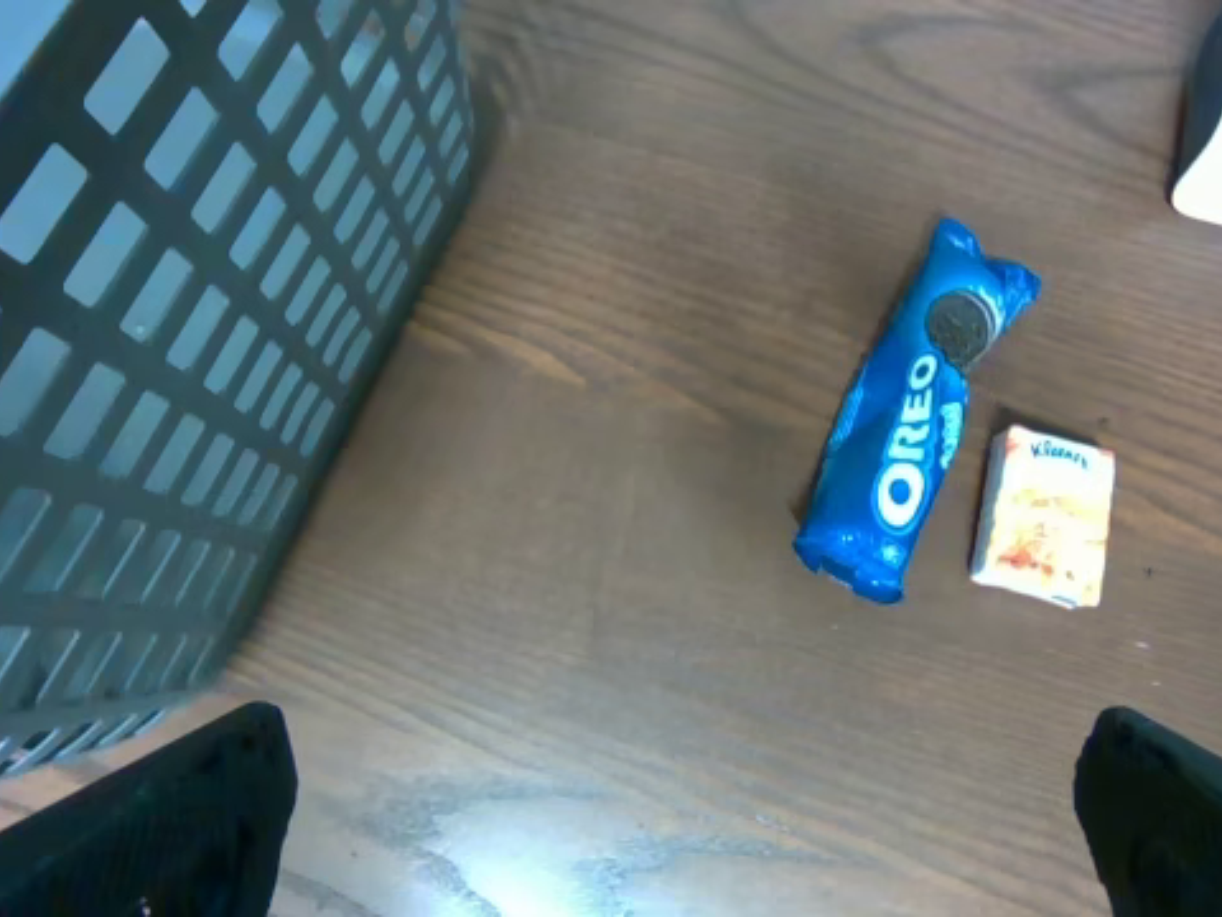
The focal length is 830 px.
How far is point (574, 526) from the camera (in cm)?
40.5
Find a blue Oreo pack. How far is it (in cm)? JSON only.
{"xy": [897, 431], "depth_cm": 38.6}
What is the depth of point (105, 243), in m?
0.202
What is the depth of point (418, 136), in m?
0.348
